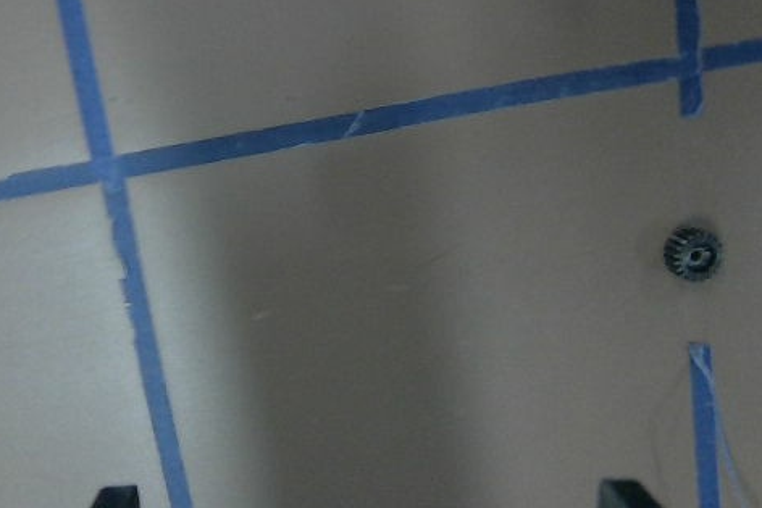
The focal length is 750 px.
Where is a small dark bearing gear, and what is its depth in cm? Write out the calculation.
Location: (691, 247)
Edge pixels: (665, 245), (720, 263)
Size in the image = √((720 - 665)² + (263 - 245)²) = 58 px
True size ≈ 2.5 cm
Distance = focal length · true size / size in the image = 750 · 2.5 / 58 = 32.3 cm
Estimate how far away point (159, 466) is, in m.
0.320
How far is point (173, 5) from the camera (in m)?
0.278
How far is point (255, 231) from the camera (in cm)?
29.7
